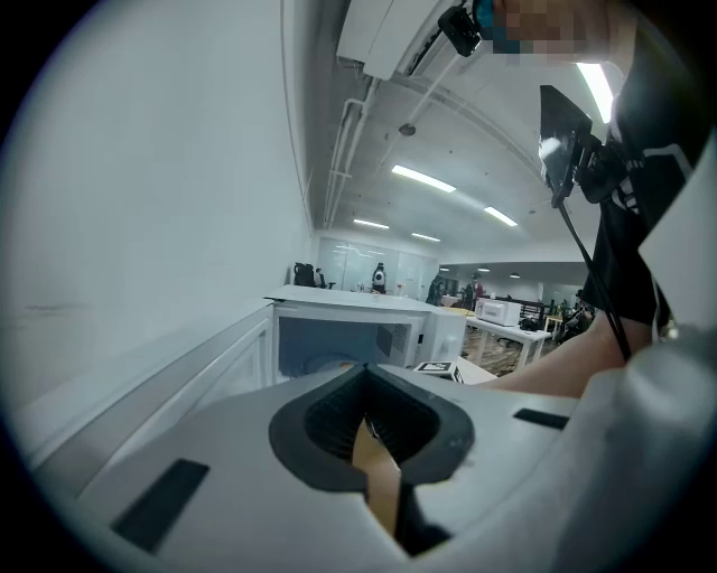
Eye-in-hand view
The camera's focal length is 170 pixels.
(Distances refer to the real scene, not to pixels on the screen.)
Query: how far between point (x=262, y=268) and point (x=243, y=241)
Result: 16.3 inches
Query: Is point (x=262, y=268) further back in the scene than point (x=434, y=174)?
Result: no
Query: What is the distance between the camera and point (x=440, y=238)?
Result: 216.3 inches
